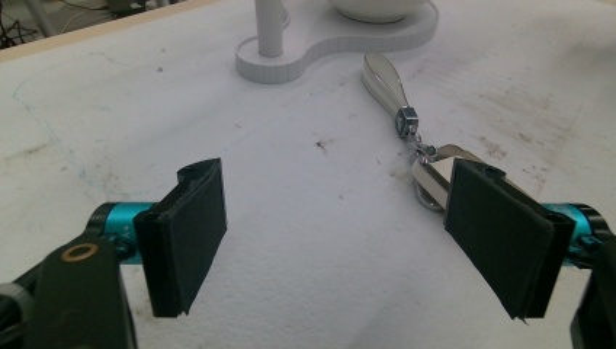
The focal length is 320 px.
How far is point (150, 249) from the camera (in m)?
0.069
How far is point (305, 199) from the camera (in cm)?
17.7
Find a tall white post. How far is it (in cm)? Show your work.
Pixel: (275, 26)
Edge pixels: (257, 29), (281, 29)
Size in the image = 281 - 257 = 24 px
Real size ~ 1.8 cm
Distance from the camera = focal length * real size / size in the image = 320 * 1.8 / 24 = 24.0 cm
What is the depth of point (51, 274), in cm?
5.7
